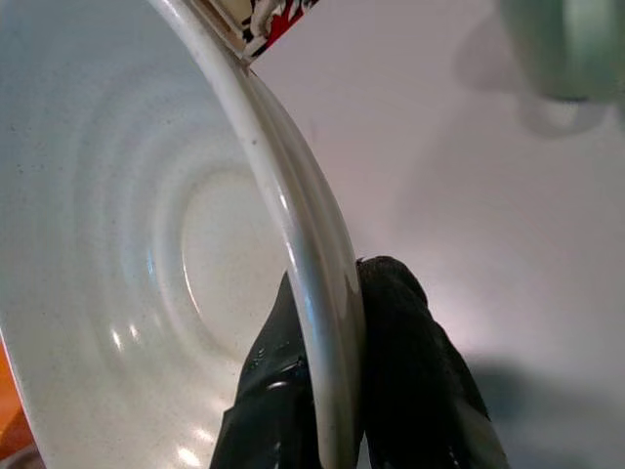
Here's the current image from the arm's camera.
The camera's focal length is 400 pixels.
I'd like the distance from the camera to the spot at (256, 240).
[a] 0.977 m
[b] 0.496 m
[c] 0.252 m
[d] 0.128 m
[d] 0.128 m
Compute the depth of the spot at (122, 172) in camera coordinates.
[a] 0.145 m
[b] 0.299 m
[a] 0.145 m
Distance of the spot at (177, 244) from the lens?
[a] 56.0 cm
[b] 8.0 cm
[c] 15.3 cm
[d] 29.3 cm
[c] 15.3 cm
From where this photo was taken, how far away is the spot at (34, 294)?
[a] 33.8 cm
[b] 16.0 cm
[b] 16.0 cm
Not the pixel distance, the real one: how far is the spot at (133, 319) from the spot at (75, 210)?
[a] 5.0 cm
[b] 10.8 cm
[a] 5.0 cm
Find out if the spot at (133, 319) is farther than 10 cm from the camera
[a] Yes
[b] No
[a] Yes
